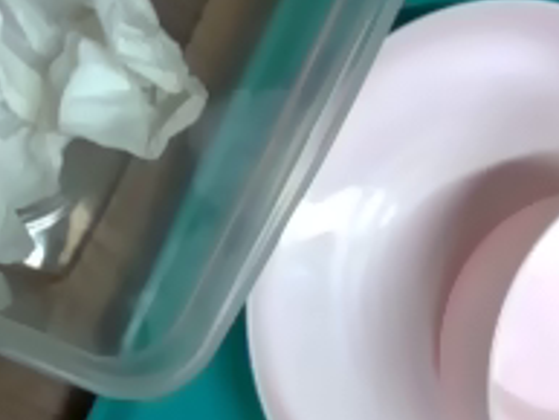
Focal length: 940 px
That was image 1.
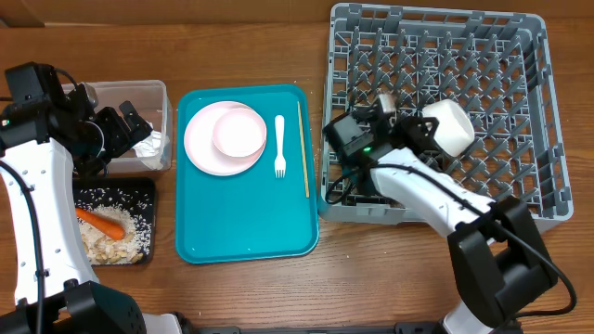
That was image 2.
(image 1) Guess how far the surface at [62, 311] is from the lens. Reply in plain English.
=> Depth: 28.0cm.
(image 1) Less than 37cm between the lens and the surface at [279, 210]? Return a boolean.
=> true
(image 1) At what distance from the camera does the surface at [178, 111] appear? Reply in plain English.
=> I'd say 25.2cm.
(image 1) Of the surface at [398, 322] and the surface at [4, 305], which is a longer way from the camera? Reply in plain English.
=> It's the surface at [398, 322].
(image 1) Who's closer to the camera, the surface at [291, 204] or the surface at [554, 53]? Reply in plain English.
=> the surface at [291, 204]
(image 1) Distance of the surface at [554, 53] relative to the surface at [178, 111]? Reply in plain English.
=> Around 14.4cm, point to point.
